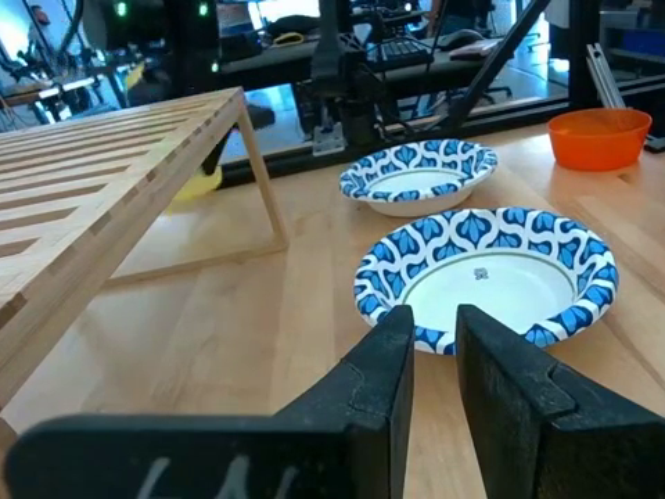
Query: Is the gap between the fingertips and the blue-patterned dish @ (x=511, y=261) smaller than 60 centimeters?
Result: Yes.
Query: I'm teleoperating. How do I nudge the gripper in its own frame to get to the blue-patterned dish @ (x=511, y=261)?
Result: 8.5 centimeters to the right / 7.9 centimeters down / 25.7 centimeters forward.
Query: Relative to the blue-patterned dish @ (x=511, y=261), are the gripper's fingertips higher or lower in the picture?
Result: Lower.
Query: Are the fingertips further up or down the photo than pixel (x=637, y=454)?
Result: Up.
